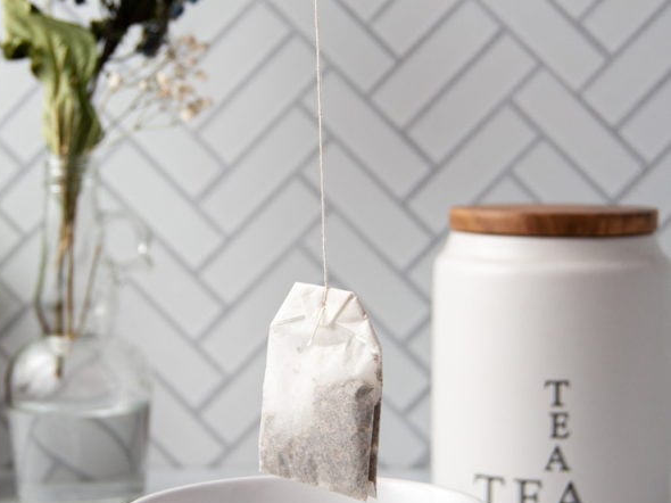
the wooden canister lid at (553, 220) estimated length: 8.7 centimetres
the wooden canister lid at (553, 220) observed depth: 85.4 centimetres
